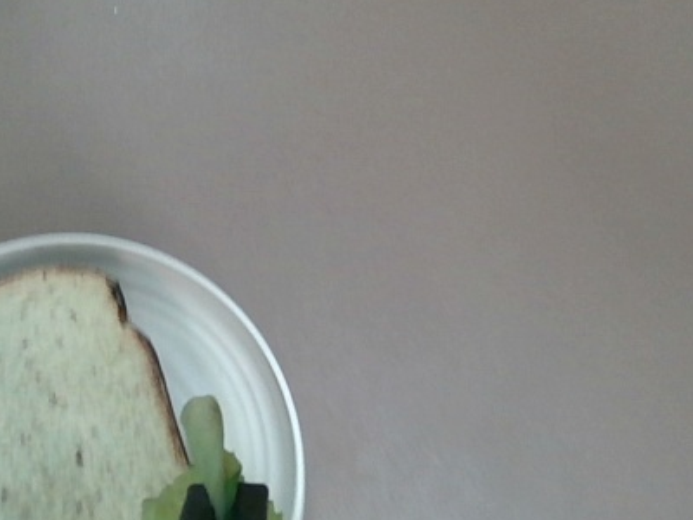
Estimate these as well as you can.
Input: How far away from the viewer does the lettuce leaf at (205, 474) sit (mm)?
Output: 158 mm.
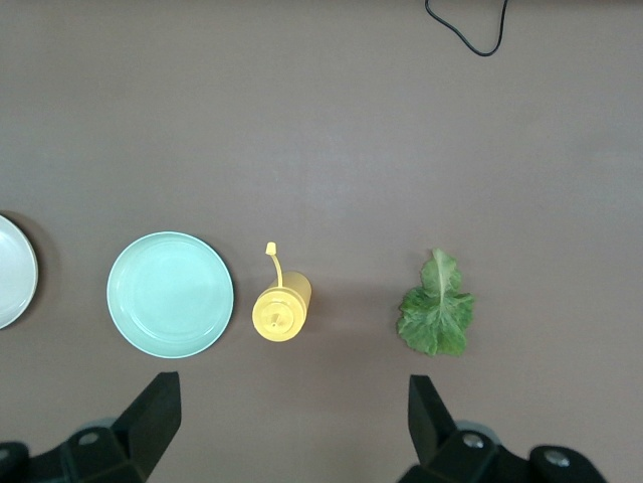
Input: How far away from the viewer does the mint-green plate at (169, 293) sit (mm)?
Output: 617 mm.
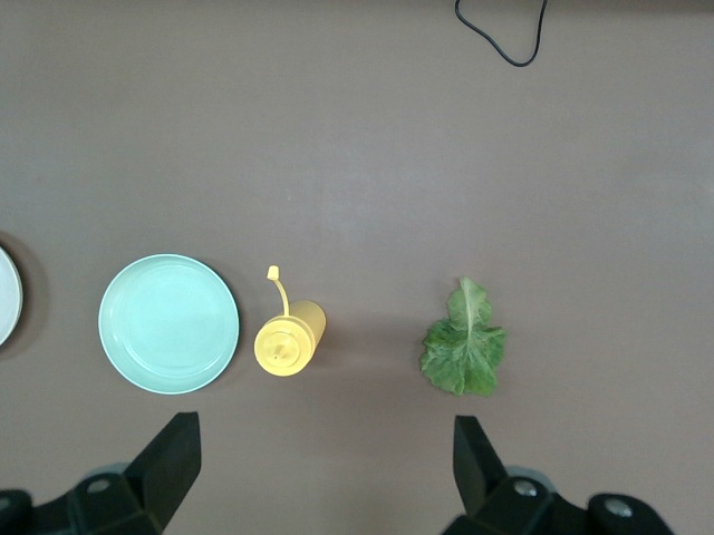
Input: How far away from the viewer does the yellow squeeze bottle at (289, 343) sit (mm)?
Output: 449 mm.
